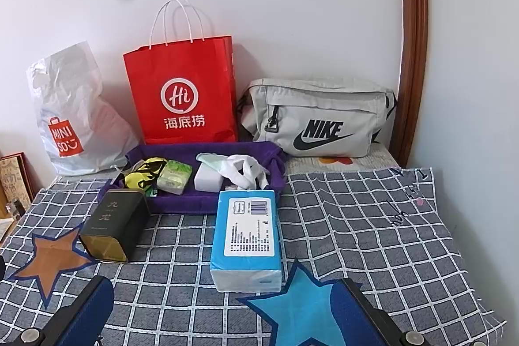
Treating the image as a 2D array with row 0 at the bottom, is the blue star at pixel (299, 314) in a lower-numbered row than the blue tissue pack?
yes
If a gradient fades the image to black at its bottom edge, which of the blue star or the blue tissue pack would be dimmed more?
the blue star
